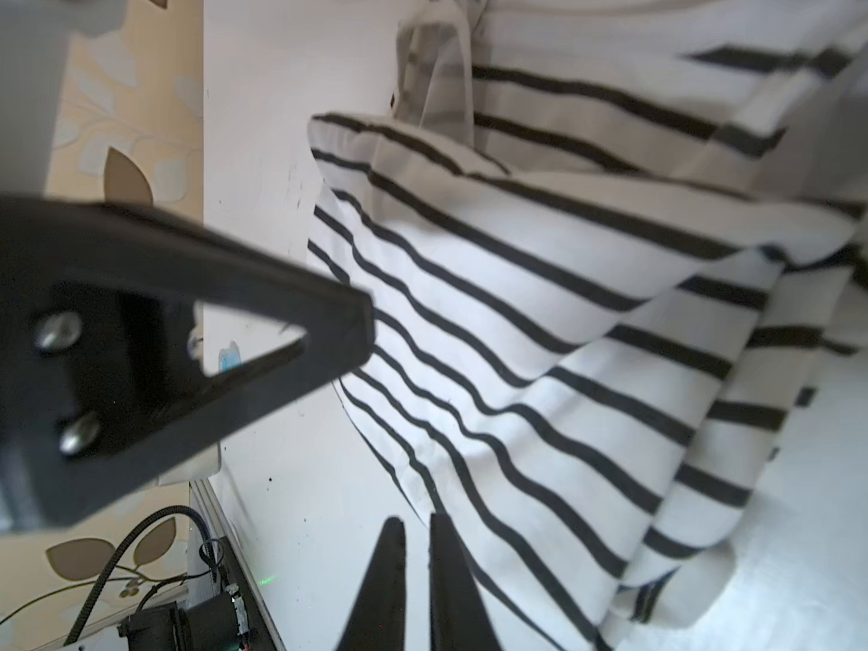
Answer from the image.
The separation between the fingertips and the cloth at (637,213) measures 9 cm.
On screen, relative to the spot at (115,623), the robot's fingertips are higher.
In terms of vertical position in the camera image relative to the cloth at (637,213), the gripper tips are further down.
